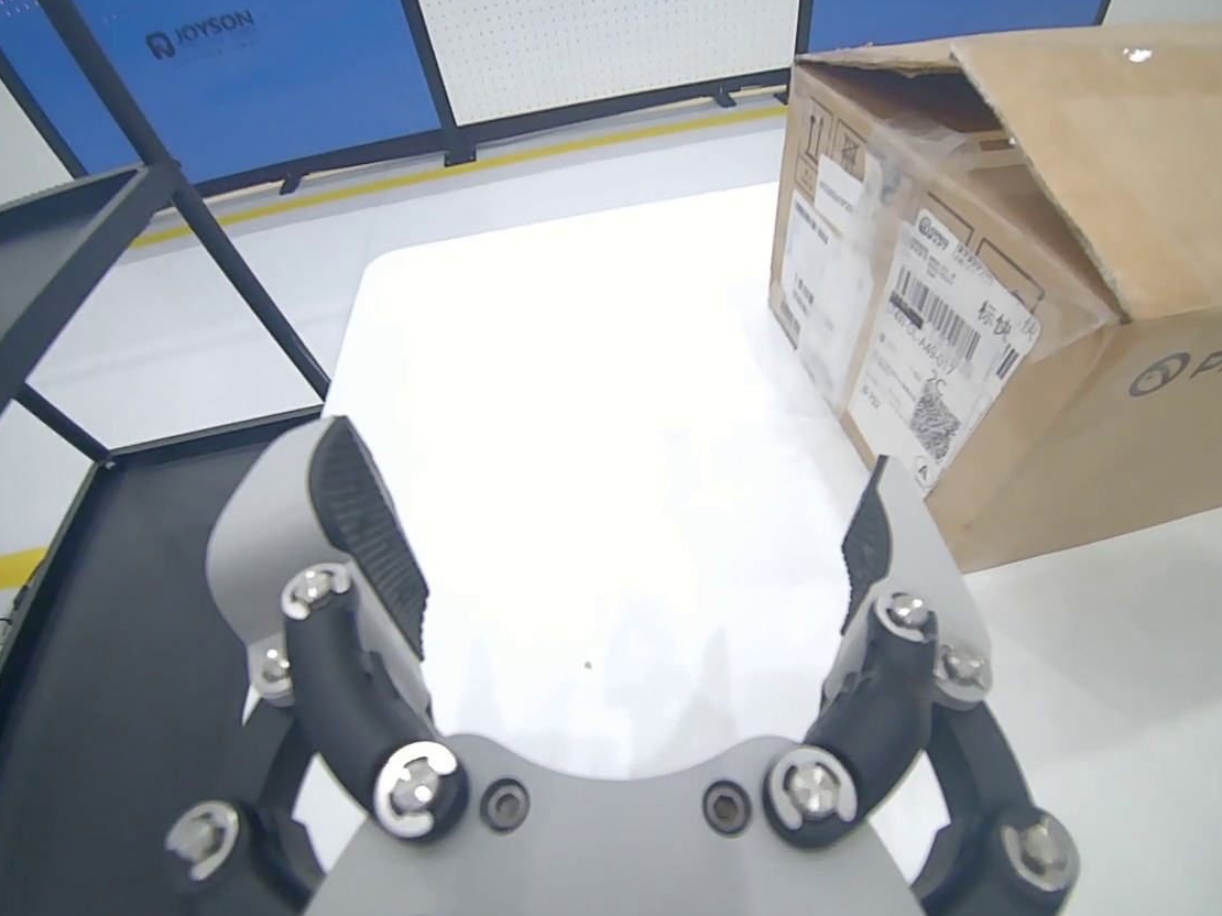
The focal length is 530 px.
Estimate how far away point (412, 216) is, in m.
1.990
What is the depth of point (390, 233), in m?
1.919
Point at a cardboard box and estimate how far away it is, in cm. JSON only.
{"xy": [1040, 264], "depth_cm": 15.6}
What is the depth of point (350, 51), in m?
1.903
